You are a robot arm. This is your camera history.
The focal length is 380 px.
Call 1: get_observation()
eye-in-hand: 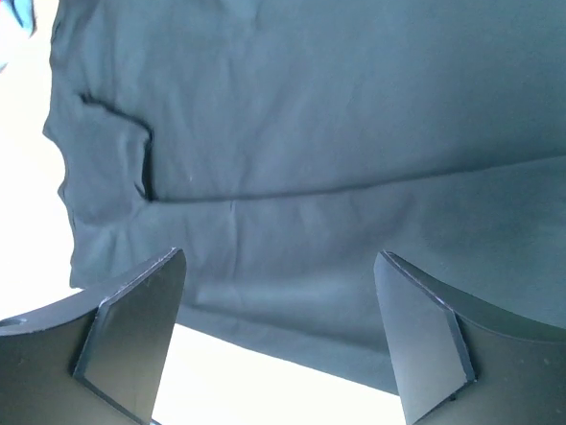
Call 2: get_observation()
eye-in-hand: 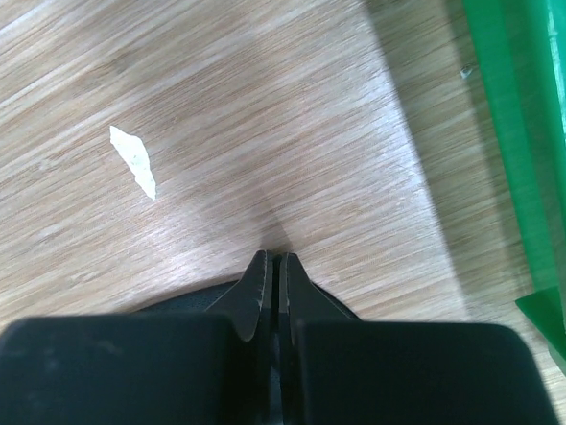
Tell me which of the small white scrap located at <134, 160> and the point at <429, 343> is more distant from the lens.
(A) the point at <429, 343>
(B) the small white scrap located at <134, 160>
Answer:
B
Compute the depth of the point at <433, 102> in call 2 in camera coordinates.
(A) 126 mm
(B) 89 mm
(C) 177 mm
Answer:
A
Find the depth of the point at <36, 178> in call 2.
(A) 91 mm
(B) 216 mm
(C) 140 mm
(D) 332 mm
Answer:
C
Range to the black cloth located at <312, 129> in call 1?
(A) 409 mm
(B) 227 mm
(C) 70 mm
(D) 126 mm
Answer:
B
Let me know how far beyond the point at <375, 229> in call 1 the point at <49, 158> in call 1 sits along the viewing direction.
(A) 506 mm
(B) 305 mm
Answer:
B
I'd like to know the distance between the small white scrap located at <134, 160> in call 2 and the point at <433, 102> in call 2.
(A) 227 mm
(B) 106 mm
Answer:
B
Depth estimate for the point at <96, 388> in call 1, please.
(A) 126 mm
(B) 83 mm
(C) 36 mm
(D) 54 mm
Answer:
B
